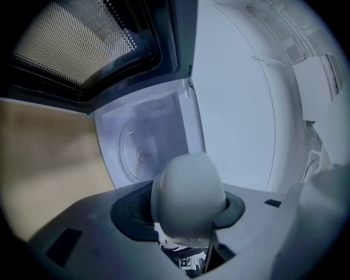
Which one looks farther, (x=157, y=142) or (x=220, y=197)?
(x=157, y=142)

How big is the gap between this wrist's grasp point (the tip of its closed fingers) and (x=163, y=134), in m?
0.297

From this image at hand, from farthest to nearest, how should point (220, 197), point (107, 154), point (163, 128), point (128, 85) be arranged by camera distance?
1. point (163, 128)
2. point (107, 154)
3. point (128, 85)
4. point (220, 197)

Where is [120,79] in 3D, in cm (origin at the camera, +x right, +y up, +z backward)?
(-7.7, 8.4, -8.8)

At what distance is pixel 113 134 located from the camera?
7.16 inches

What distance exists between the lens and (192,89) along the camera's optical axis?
11.8 centimetres

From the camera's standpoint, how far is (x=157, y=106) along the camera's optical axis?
0.290 metres

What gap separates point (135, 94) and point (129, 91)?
0.46 inches

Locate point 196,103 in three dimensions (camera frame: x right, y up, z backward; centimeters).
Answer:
(3.4, 5.7, -12.2)

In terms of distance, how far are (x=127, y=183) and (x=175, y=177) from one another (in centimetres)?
19.3

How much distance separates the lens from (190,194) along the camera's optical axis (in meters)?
0.069

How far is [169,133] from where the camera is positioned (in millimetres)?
388

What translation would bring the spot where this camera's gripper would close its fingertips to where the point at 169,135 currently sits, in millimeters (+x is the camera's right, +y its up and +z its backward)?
(-38, 72, -279)

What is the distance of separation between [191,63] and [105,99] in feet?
0.501

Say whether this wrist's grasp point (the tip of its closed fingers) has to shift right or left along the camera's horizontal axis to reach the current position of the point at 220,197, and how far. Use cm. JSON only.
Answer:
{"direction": "right", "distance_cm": 3.6}

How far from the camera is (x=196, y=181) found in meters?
0.076

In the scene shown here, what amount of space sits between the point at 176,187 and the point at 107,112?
201 millimetres

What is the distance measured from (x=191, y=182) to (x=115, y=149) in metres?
0.202

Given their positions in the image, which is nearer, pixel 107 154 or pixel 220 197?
pixel 220 197

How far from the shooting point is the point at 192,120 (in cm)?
12.6

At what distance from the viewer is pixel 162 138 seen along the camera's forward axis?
0.393 m

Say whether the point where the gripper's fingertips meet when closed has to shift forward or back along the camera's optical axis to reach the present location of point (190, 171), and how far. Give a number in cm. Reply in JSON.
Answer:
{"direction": "back", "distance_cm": 2.6}

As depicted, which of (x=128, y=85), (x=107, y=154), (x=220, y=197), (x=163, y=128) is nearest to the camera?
(x=220, y=197)

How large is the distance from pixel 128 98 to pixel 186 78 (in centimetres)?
10.6

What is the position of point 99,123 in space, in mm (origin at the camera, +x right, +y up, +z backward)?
(-176, 37, -148)

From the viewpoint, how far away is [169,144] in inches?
15.54

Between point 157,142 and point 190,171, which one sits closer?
point 190,171
